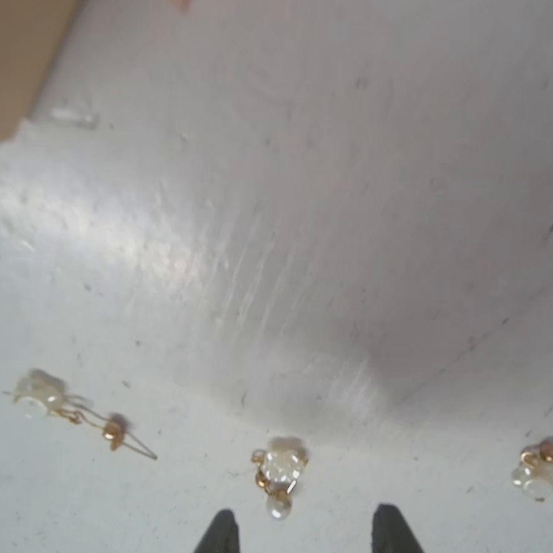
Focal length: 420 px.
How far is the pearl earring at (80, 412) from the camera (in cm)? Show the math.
Physical size ≈ 3.6 cm
Edge pixels: (18, 382), (143, 442)
Size in the image = √((143 − 18)² + (442 − 382)²) = 139 px
Distance from the camera = focal length × physical size / size in the image = 420 × 3.6 / 139 = 10.9 cm
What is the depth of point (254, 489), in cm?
12.8
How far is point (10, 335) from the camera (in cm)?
10.2
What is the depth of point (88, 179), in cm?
8.4
